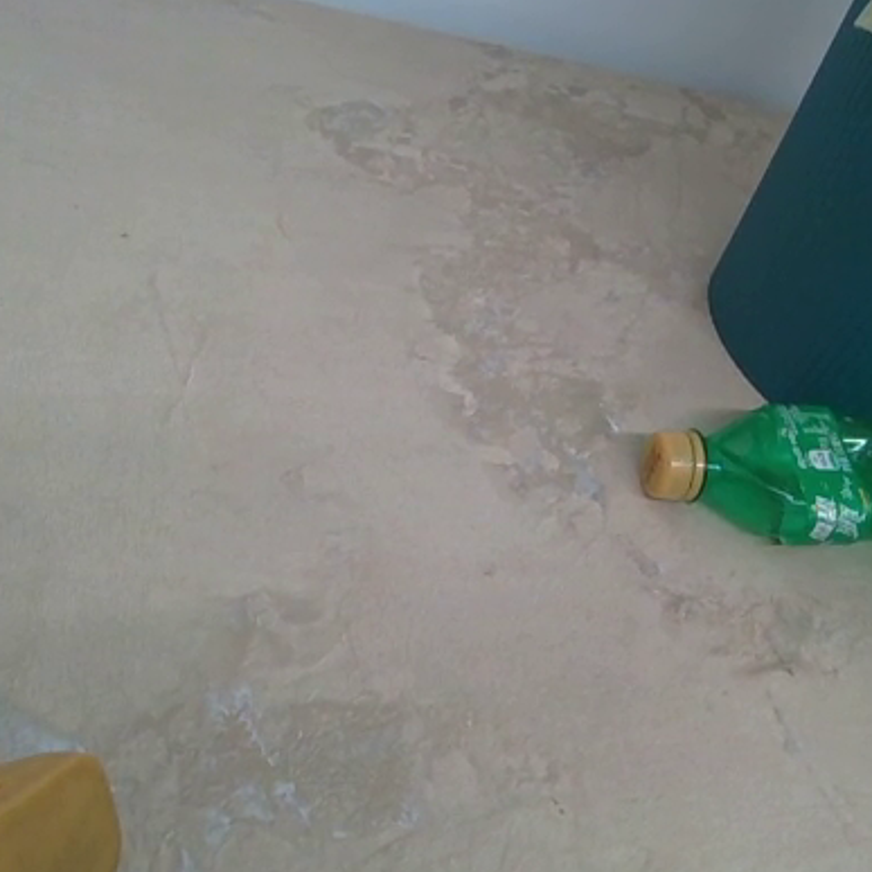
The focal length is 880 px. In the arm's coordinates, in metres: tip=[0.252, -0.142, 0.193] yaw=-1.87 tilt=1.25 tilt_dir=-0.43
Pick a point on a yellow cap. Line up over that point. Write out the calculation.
Yellow cap: at (672, 467)
Spot straight below the gripper: below the image
Offset right in the image ≈ 0.116 m
Offset up in the image ≈ 0.219 m
Image right, in the arm's axes = (cos(yaw), sin(yaw)) = (cos(-1.87), sin(-1.87)) = (-0.295, -0.956)
Image up, in the arm's axes = (-sin(yaw), cos(yaw)) = (0.956, -0.295)
Move = offset right * image right + offset up * image up = 0.116 * (-0.295, -0.956) + 0.219 * (0.956, -0.295) = (0.175, -0.176) m
New position = tip + move = (0.252, -0.142) + (0.175, -0.176) = (0.427, -0.318) m
Length of the move = sqrt(0.175^2 + (-0.176)^2) = 0.248 m
Lined up before the move (within 0.02 m)? 0.248 >= 0.02, so no
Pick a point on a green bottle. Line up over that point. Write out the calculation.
Green bottle: at (798, 474)
Spot straight below the gripper: below the image
Offset right in the image ≈ 0.170 m
Offset up in the image ≈ 0.222 m
Image right, in the arm's axes = (cos(yaw), sin(yaw)) = (cos(-1.87), sin(-1.87)) = (-0.295, -0.956)
Image up, in the arm's axes = (-sin(yaw), cos(yaw)) = (0.956, -0.295)
Move = offset right * image right + offset up * image up = 0.170 * (-0.295, -0.956) + 0.222 * (0.956, -0.295) = (0.162, -0.228) m
New position = tip + move = (0.252, -0.142) + (0.162, -0.228) = (0.414, -0.370) m
Length of the move = sqrt(0.162^2 + (-0.228)^2) = 0.280 m
Lined up before the move (within 0.02 m)? 0.280 >= 0.02, so no
